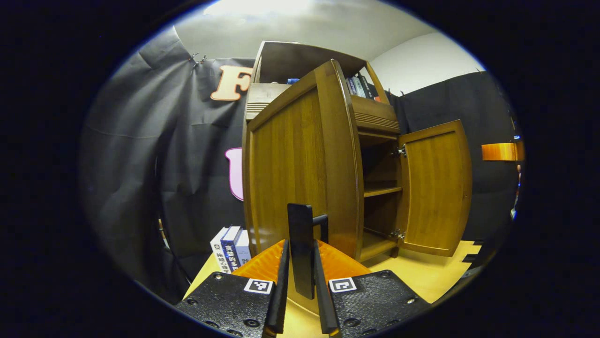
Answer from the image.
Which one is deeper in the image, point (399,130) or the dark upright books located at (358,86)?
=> dark upright books located at (358,86)
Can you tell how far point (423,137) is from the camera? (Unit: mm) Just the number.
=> 354
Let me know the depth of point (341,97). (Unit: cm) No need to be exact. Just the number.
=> 13
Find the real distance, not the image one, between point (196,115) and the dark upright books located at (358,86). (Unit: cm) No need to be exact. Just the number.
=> 83
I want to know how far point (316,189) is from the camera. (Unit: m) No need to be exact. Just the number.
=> 0.16
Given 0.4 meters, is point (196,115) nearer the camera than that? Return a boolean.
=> False
